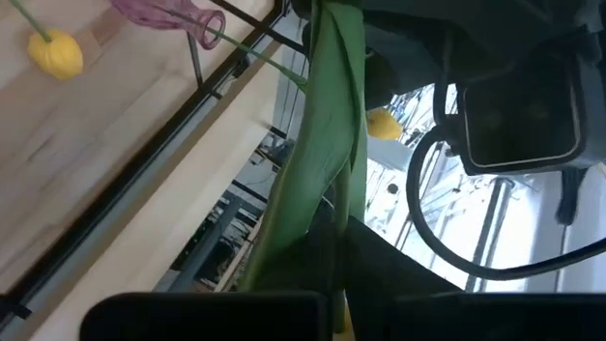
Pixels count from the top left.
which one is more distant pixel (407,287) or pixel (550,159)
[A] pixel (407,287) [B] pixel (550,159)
B
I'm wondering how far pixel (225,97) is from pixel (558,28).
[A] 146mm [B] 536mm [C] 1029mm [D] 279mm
D
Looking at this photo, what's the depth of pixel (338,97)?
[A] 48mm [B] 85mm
B
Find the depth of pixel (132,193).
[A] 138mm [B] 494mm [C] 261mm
B
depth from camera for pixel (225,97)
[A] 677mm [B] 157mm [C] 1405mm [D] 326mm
D
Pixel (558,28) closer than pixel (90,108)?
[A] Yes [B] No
A
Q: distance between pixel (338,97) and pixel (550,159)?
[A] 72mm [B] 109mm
B
